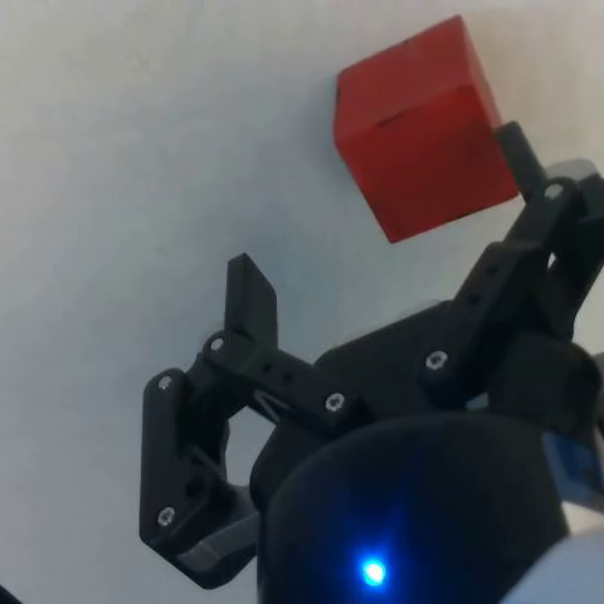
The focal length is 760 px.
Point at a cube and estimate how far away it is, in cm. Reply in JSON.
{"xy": [422, 130], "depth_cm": 24.2}
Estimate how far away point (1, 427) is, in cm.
46.3
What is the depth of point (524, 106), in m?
0.294
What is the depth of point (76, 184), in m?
0.336
